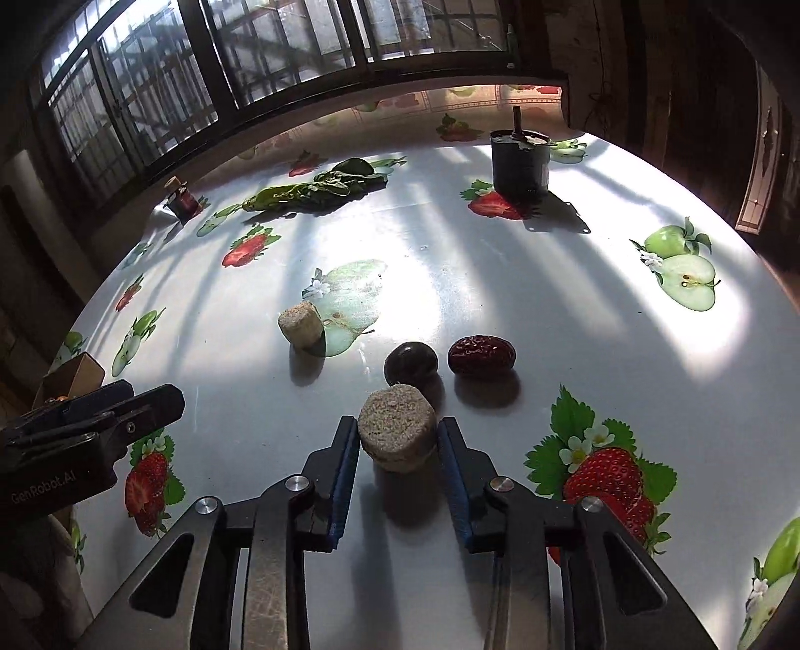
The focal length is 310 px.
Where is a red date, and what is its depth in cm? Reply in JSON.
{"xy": [481, 357], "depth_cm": 13.6}
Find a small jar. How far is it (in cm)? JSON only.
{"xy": [184, 206], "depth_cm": 47.6}
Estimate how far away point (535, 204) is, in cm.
24.2
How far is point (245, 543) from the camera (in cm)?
6.4
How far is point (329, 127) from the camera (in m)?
0.437
